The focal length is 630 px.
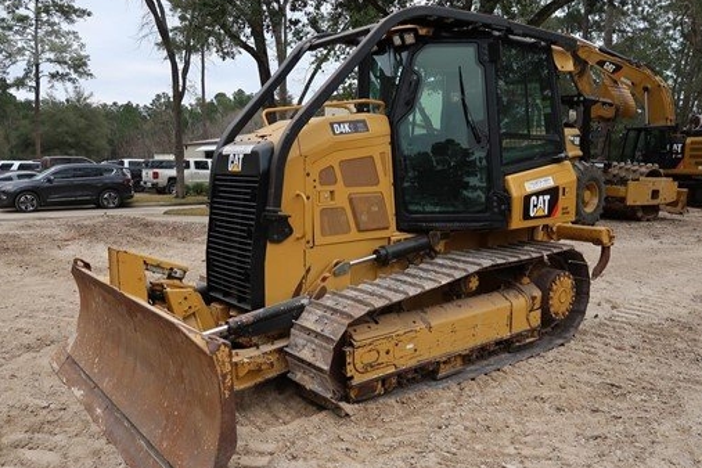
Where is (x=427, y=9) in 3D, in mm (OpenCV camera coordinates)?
(568, -1677, 4686)

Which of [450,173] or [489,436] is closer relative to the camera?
[489,436]

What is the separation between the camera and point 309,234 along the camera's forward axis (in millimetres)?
4582

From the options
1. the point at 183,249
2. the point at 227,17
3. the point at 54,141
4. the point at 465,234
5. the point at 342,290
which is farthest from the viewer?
the point at 54,141

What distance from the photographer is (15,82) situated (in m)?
44.6

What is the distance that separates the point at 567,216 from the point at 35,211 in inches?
729

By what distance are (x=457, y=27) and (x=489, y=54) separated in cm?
34

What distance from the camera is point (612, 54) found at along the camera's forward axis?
28.5ft

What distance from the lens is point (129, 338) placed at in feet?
14.1

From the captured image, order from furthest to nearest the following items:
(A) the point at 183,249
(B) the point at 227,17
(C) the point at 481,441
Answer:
(B) the point at 227,17
(A) the point at 183,249
(C) the point at 481,441

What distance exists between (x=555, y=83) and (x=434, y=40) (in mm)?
1526

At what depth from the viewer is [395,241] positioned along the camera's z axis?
16.3 feet

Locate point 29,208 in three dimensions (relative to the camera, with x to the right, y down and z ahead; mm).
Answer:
(-10123, -806, 19732)

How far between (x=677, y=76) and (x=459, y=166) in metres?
38.1

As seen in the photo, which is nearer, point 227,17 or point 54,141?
point 227,17

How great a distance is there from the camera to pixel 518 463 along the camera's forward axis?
3.55 m

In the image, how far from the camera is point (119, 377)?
427cm

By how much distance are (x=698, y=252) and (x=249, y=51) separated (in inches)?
515

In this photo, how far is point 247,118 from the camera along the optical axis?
16.9 feet

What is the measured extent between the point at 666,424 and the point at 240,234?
3.18 metres

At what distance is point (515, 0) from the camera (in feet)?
57.2

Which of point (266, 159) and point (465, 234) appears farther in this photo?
point (465, 234)

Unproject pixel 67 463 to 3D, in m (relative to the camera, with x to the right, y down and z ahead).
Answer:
(-1.63, 1.32, 3.59)
